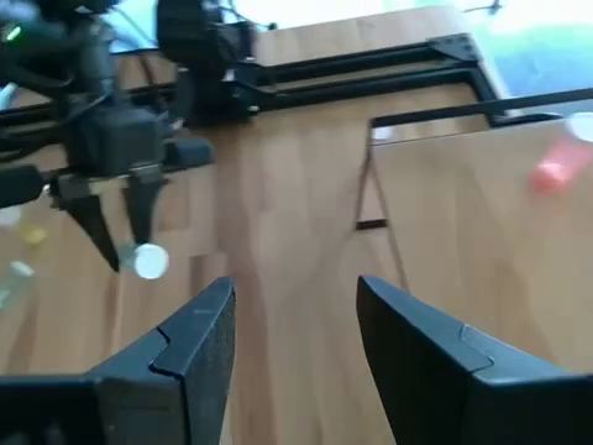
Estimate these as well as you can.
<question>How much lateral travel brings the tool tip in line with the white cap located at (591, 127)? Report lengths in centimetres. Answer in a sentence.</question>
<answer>Centering the tool tip on the white cap located at (591, 127) calls for a sideways translation of 20.8 centimetres right.</answer>
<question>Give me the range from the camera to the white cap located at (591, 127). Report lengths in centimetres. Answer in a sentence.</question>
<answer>In this image, the depth of the white cap located at (591, 127) is roughly 26.6 centimetres.</answer>
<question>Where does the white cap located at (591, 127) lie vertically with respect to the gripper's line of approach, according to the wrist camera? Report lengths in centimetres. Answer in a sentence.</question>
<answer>Measured in the wrist cam image, the white cap located at (591, 127)'s vertical distance from the end effector's aim line is 2.1 centimetres up.</answer>
